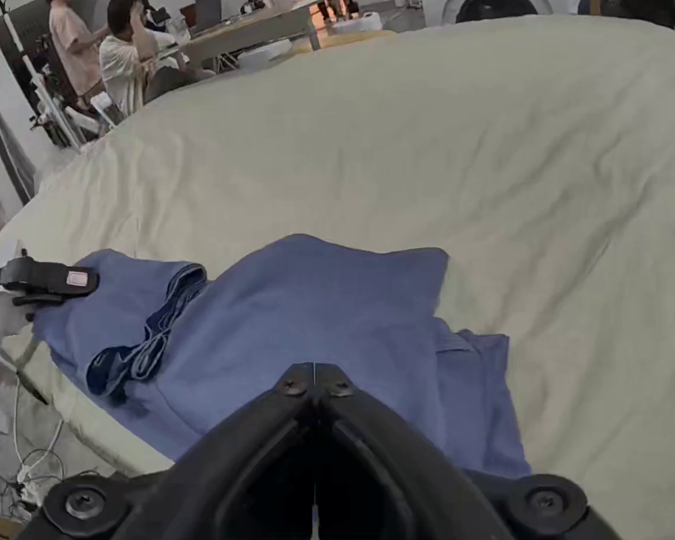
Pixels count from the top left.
Looking at the surface at (440,180) and the blue short-sleeved shirt at (296,317), the one further back is the surface at (440,180).
Looking at the surface at (111,302) and the surface at (195,225), the one further back is the surface at (195,225).
Looking at the surface at (548,351) and the surface at (136,233), the one further back is the surface at (136,233).
Looking at the surface at (52,68) and the surface at (187,390), the one further back is the surface at (52,68).
The real-world distance between the blue short-sleeved shirt at (296,317) and the surface at (187,390) is approximately 8 cm.
Measured point to point, the surface at (52,68) and the surface at (195,225) are 331 cm apart.
The straight-line distance between the surface at (440,180) and the surface at (111,302) is 33 cm.
The Euclidean distance from the surface at (136,233) to the surface at (548,351) measures 46 cm.
